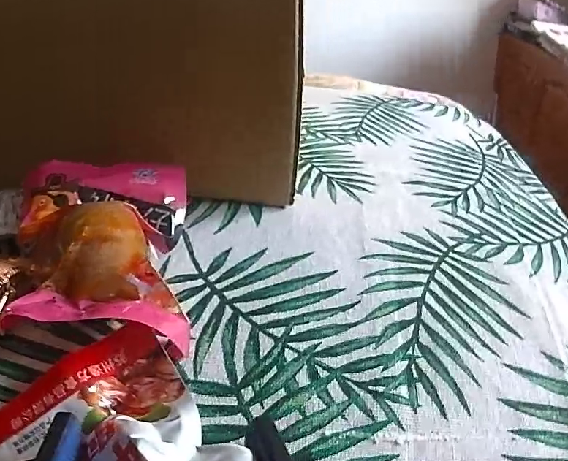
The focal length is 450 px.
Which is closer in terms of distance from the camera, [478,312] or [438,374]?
[438,374]

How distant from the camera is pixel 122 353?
0.408 feet

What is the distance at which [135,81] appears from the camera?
0.189m

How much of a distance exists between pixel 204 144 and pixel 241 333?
0.095 m

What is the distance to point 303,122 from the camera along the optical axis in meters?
0.326

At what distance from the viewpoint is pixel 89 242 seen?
0.141 m

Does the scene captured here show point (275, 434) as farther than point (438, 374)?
No

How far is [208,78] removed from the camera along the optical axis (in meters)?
0.188

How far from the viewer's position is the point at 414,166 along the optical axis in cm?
28.6

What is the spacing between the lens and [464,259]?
0.208 meters

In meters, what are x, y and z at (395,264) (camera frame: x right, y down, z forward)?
(0.051, 0.014, 0.199)

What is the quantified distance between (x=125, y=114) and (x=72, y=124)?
0.097ft

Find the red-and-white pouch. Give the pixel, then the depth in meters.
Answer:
(131, 452), 0.087 meters

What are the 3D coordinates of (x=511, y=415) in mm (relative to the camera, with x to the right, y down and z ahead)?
(86, 59, 138)

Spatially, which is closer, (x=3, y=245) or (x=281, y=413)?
(x=281, y=413)

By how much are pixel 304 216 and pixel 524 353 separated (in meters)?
0.121

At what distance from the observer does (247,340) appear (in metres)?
0.155

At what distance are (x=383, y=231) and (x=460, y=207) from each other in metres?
0.064
